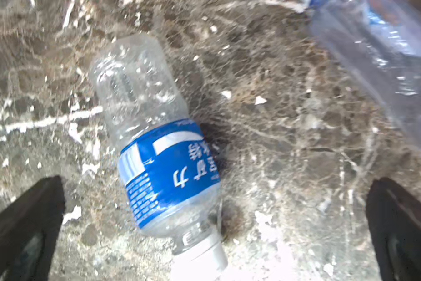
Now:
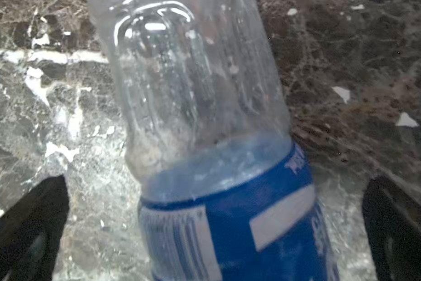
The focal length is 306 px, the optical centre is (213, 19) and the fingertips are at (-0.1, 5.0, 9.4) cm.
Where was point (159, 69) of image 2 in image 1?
[120, 101]
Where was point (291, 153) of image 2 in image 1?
[181, 119]
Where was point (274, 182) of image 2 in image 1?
[167, 128]
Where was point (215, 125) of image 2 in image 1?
[147, 118]
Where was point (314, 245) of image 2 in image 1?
[189, 155]
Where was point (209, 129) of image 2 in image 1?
[145, 121]
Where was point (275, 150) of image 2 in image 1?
[171, 118]
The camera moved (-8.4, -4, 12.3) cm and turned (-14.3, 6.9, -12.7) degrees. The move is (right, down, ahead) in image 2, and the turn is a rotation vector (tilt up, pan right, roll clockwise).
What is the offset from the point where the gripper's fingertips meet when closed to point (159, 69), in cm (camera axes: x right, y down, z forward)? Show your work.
In image 1: (120, 101)
Lens distortion: small
With the camera's turn undone = (120, 101) rotated by (14.3, -6.9, 12.7) degrees = (73, -2)
Disparity in x = 73 - 159 = -86 px
Pixels from centre = 73 - 213 = -140 px
Depth = (focal length * move right - pixels from centre * move ahead) / disparity = (306 * (-8.4) - (-140) * 12.3) / (-86) = (-2570.4 - (-1722)) / (-86) = -848.4 / (-86) = 9.9 cm
Right of the camera = (x - centre x) * depth / focal length = (159 - 213) * 9.9 / 306 = -1.7 cm
Down from the camera = (y - centre y) * depth / focal length = (69 - 19) * 9.9 / 306 = 1.6 cm
From the fingertips = (right, down, depth) - fingertips = (-1.7, 1.6, 9.9) - (-0.1, 5.0, 9.4) = (-1.6, -3.4, 0.5) cm
If I closed now, would that point be between the fingertips? no
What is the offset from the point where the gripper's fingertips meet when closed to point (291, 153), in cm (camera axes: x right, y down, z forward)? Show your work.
In image 1: (181, 119)
Lens distortion: small
With the camera's turn undone = (181, 119) rotated by (14.3, -6.9, 12.7) degrees = (133, 28)
Disparity in x = 133 - 291 = -158 px
Pixels from centre = 133 - 213 = -80 px
Depth = (focal length * move right - pixels from centre * move ahead) / disparity = (306 * (-8.4) - (-80) * 12.3) / (-158) = (-2570.4 - (-984)) / (-158) = -1586.4 / (-158) = 10.0 cm
Right of the camera ≈ 2.6 cm
Down from the camera ≈ 4.1 cm
From the fingertips = (right, down, depth) - fingertips = (2.6, 4.1, 10.0) - (-0.1, 5.0, 9.4) = (2.7, -0.9, 0.6) cm
If I closed now, would that point be between the fingertips? maybe
